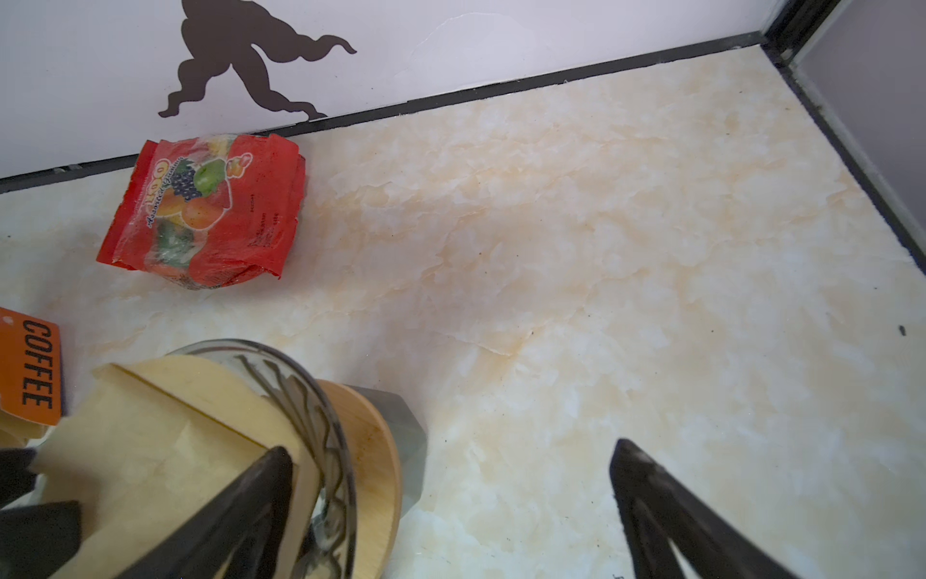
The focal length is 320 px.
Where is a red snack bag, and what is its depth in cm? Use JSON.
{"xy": [207, 213], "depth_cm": 30.2}
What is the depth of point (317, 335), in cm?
28.9
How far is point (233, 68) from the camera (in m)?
0.365
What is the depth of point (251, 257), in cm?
27.9
